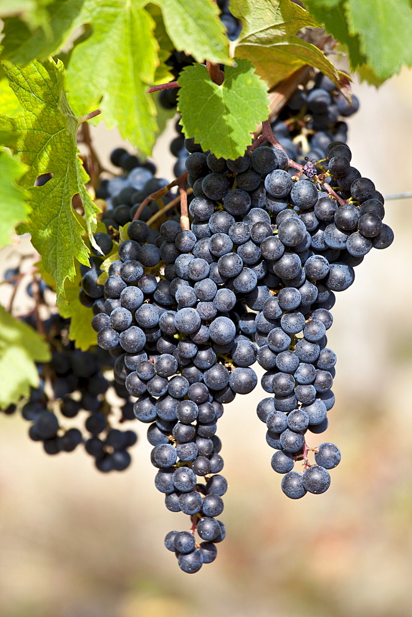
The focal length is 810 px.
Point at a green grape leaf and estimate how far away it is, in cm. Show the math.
Position in the image: (222, 108)
Edges: (203, 66), (233, 157)
Span in pixels = √((233 - 203)² + (157 - 66)²) = 96 px
Actual span ≈ 4.5 cm
Distance = focal length · actual span / span in pixels = 810 · 4.5 / 96 = 38.0 cm
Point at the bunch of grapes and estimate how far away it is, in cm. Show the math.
Position in the image: (238, 318)
Edges: (170, 549), (287, 157)
Span in pixels = √((287 - 170)² + (549 - 157)²) = 409 px
Actual span ≈ 20.5 cm
Distance = focal length · actual span / span in pixels = 810 · 20.5 / 409 = 40.6 cm
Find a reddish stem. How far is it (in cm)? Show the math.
Position in the image: (290, 161)
Edges: (262, 134), (346, 202)
Span in pixels = √((346 - 262)² + (202 - 134)²) = 108 px
Actual span ≈ 5.3 cm
Distance = focal length · actual span / span in pixels = 810 · 5.3 / 108 = 39.8 cm
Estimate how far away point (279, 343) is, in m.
0.402
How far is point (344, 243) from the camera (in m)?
0.390
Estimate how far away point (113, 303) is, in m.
0.428
